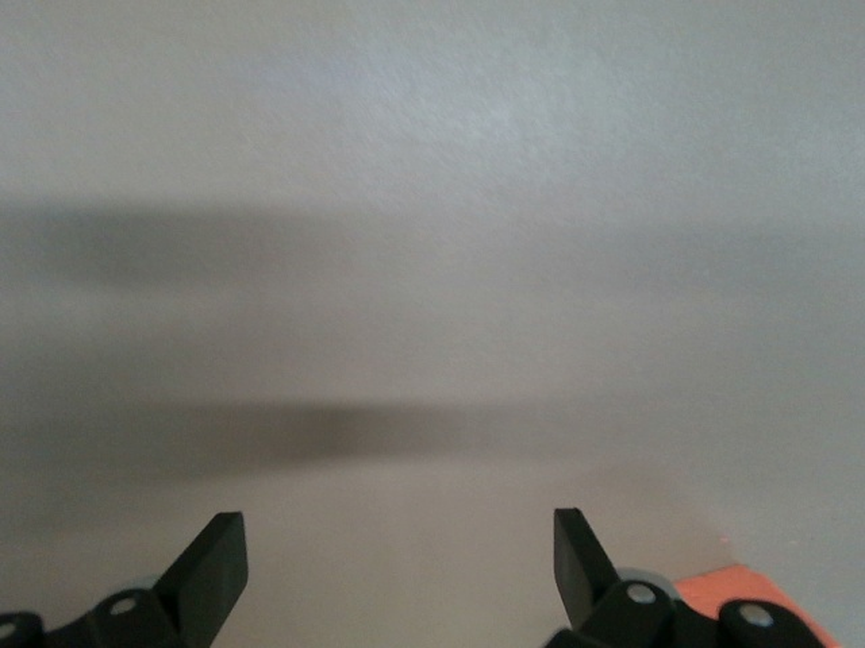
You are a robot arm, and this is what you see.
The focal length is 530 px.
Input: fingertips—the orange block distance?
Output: 23.8 centimetres
